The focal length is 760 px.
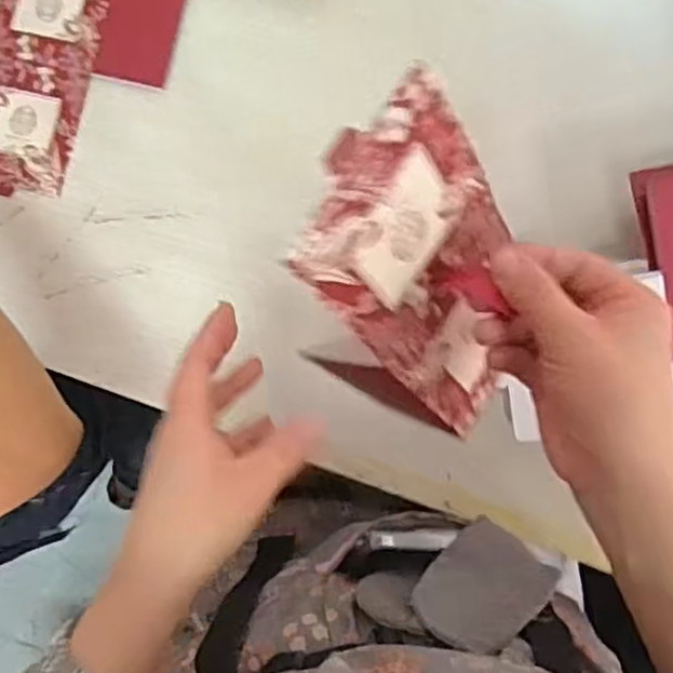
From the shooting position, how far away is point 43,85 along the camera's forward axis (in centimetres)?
65.1

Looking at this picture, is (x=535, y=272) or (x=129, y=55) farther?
(x=129, y=55)

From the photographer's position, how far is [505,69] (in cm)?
62.9

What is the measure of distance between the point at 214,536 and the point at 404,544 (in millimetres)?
210

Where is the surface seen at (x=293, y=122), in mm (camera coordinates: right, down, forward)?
(-38, -176, 649)

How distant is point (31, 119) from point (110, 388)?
244 mm

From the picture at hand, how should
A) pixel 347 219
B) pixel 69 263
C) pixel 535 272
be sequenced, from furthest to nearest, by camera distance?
1. pixel 69 263
2. pixel 535 272
3. pixel 347 219

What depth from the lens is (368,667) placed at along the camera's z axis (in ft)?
1.135

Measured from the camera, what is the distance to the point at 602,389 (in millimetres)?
338

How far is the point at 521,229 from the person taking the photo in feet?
2.055

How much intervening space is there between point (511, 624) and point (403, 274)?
22.8 cm

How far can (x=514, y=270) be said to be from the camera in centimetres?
35.9

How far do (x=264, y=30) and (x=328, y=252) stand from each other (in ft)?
1.310

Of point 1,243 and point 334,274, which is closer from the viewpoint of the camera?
point 334,274

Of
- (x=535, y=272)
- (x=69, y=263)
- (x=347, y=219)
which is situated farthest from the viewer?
(x=69, y=263)

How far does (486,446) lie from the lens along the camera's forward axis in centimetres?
60.3

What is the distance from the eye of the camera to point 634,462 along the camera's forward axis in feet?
1.086

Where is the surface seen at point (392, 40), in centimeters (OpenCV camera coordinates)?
(4.3, -23.7, 64.8)

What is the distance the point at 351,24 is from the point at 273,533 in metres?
0.444

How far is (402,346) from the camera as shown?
1.312 ft

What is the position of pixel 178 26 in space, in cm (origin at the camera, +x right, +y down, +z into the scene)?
(-13.5, -26.0, 65.7)

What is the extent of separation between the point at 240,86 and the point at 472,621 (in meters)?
0.461
